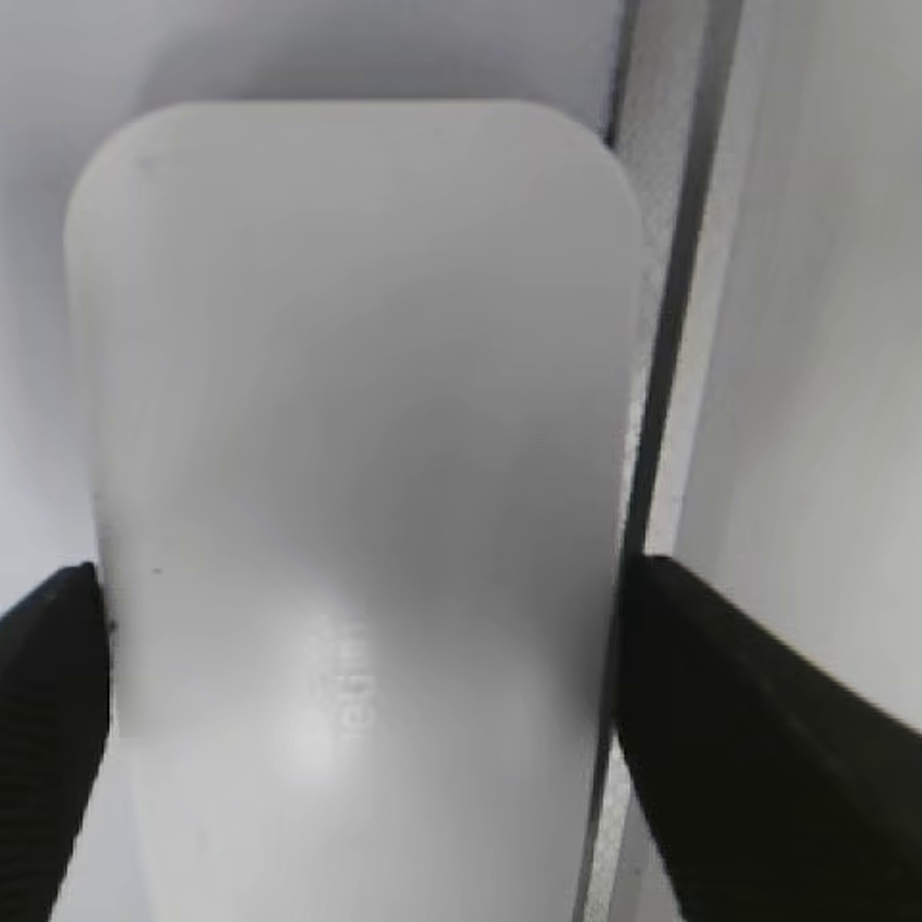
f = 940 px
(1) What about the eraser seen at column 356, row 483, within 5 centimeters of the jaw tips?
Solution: Yes
